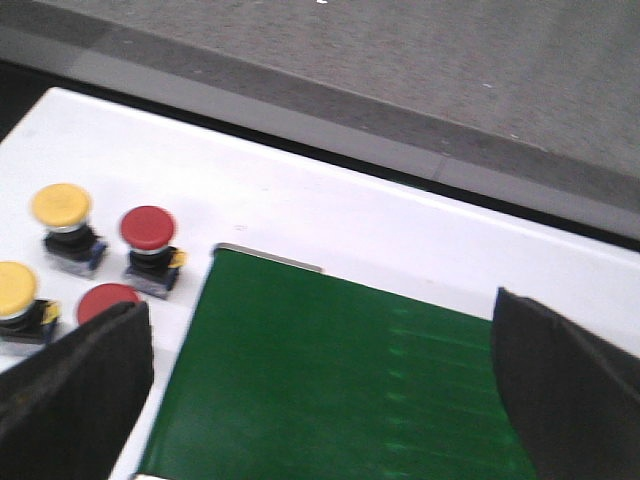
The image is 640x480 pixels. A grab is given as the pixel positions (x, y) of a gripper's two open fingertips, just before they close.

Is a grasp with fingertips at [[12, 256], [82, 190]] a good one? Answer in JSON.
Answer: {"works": true}

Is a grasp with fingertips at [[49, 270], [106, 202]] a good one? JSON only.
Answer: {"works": true}

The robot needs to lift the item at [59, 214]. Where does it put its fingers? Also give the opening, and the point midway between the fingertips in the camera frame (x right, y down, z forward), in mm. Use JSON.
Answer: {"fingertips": [[22, 240], [111, 219]], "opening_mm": 59, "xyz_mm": [-183, 9, 358]}

